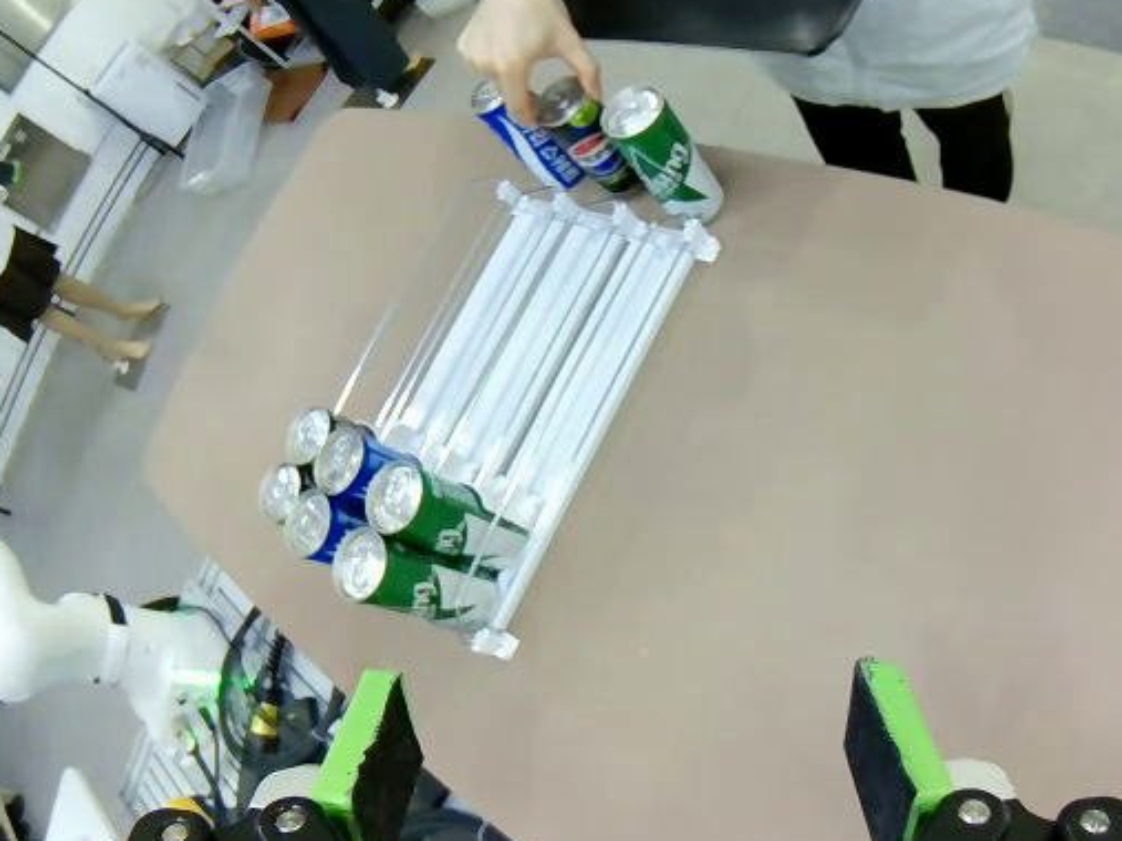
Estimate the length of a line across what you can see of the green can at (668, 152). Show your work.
Real span ~ 4.8 cm
Edges: (640, 174), (689, 137)
Span in the image = sqrt((689 - 640)**2 + (174 - 137)**2) = 61 px
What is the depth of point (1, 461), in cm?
340.5
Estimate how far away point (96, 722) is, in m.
2.35
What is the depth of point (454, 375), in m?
0.73
